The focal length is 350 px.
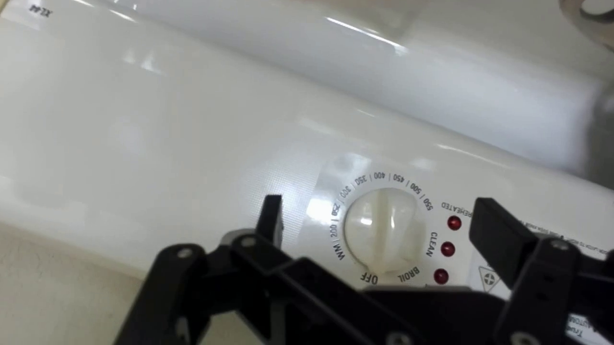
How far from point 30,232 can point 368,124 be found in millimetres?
217

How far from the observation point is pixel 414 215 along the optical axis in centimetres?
21.5

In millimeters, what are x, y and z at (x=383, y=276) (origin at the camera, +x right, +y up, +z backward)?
(46, -64, -219)

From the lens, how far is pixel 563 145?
33.9 cm

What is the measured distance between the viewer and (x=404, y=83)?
33.2cm

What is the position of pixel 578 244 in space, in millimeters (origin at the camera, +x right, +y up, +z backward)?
(181, -47, -237)

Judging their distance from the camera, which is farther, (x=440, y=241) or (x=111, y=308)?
(x=111, y=308)

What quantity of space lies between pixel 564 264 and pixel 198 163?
0.189 metres

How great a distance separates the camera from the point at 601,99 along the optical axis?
336mm

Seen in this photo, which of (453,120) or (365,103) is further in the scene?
(453,120)

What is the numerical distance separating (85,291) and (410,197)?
0.354 metres

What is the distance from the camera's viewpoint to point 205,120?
0.740ft

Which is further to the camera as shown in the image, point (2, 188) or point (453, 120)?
point (453, 120)

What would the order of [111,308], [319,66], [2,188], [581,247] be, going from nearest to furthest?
[2,188]
[581,247]
[319,66]
[111,308]

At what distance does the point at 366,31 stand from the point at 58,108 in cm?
25.6

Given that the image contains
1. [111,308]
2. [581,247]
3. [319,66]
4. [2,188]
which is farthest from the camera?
[111,308]

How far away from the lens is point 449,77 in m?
0.333

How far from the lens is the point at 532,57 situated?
328 mm

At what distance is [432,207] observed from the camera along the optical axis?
231mm

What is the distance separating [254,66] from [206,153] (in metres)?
0.066

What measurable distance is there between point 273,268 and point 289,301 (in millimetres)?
11

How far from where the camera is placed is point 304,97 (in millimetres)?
235

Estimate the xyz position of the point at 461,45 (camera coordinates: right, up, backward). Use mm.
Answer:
(141, 120, -329)
